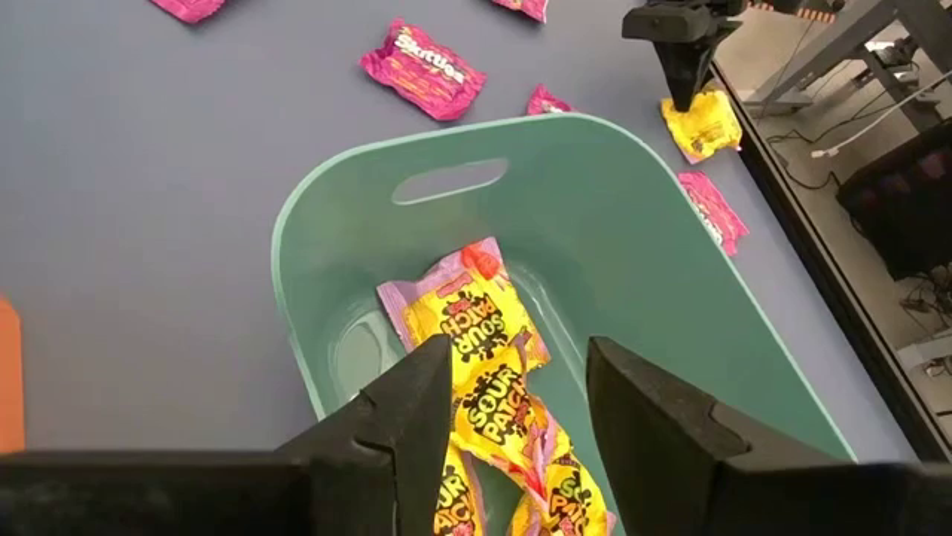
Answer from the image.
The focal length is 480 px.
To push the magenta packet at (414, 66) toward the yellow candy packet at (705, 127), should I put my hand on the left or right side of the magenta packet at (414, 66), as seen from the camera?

left

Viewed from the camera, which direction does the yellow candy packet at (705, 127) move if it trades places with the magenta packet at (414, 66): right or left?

left

